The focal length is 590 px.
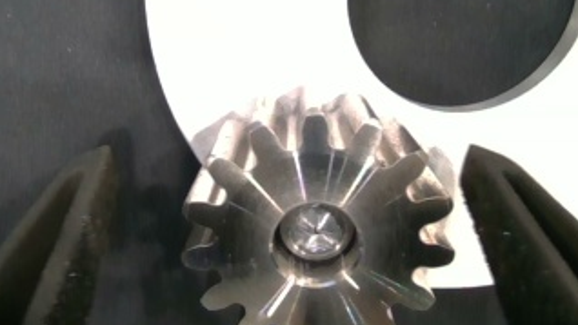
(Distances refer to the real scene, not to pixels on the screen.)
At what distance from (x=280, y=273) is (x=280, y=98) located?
0.038 m

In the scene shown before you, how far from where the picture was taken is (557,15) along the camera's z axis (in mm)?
136

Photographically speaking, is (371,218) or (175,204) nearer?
(371,218)

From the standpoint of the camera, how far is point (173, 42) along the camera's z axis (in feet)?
0.431

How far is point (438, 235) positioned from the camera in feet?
0.368

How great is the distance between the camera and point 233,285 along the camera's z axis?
11.0 centimetres

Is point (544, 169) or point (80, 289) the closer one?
point (80, 289)

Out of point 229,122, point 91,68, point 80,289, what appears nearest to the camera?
point 80,289

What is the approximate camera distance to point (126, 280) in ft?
0.499

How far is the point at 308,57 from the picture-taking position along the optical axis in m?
0.133

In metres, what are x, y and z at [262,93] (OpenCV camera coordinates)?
(-0.006, -0.016, 0.135)

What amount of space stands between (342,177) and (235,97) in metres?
0.042

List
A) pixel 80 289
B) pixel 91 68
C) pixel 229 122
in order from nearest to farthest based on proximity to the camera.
pixel 80 289
pixel 229 122
pixel 91 68

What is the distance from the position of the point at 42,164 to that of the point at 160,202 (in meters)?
0.031

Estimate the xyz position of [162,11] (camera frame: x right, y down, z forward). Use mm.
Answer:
(-28, -33, 130)

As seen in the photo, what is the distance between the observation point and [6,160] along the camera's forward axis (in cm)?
14.3

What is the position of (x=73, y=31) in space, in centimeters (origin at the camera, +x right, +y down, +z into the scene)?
(-5.1, -3.1, 13.5)

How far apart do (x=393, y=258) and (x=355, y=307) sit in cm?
1.2

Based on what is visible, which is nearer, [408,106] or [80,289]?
[80,289]

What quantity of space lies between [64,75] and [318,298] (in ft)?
0.263

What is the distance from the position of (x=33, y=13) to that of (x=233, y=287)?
3.16 inches

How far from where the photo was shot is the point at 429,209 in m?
0.107

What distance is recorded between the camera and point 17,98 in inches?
5.49
